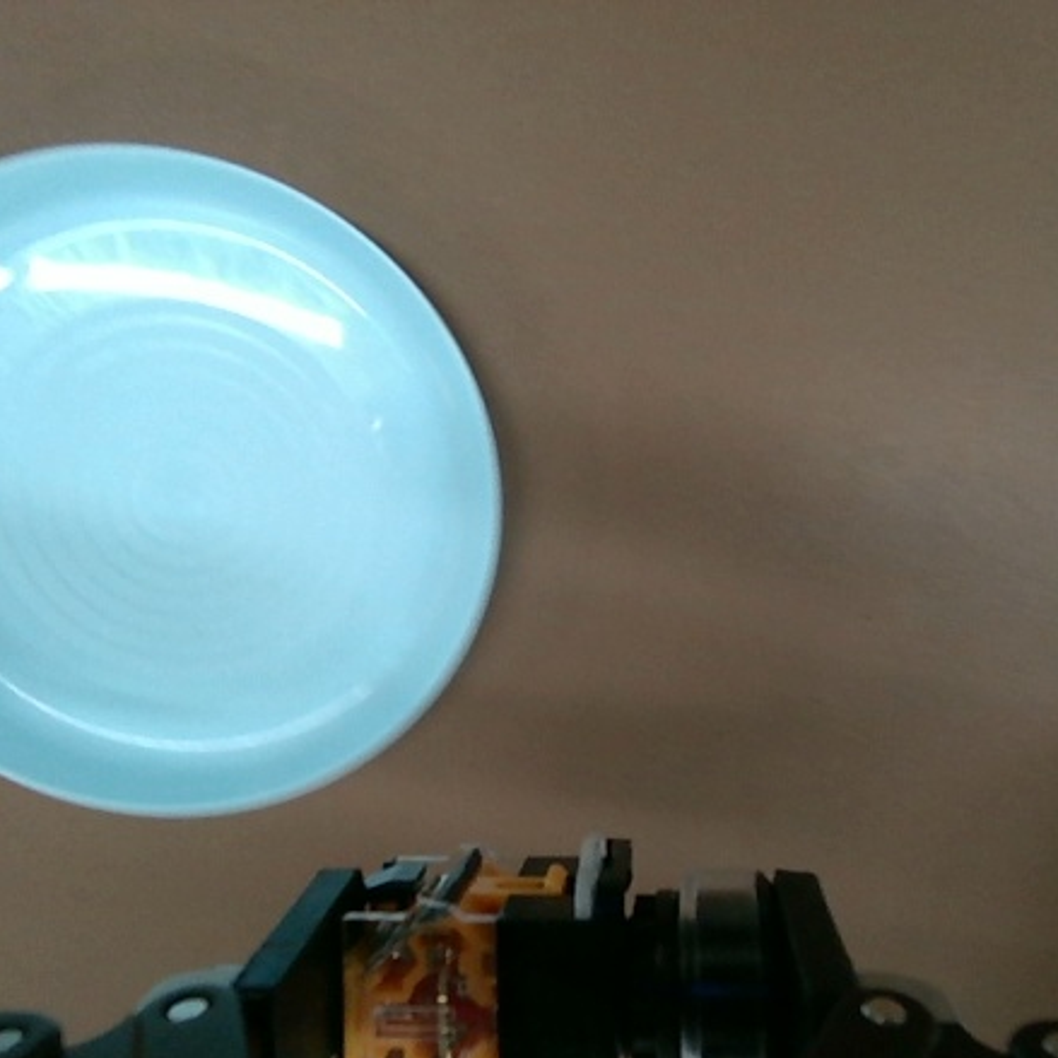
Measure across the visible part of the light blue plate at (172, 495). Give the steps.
Physical span: about 18.5 cm
Opposite edges: (172, 150), (172, 813)
Apparent span = 813 - 150 = 663 px
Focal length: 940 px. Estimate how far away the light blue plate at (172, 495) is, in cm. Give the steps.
Depth = focal length * physical span / apparent span = 940 * 18.5 / 663 = 26.2 cm
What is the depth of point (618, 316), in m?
0.282
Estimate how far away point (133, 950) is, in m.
0.302
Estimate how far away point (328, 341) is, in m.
0.262
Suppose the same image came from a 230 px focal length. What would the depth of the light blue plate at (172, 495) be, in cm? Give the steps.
Depth = focal length * physical span / apparent span = 230 * 18.5 / 663 = 6.4 cm
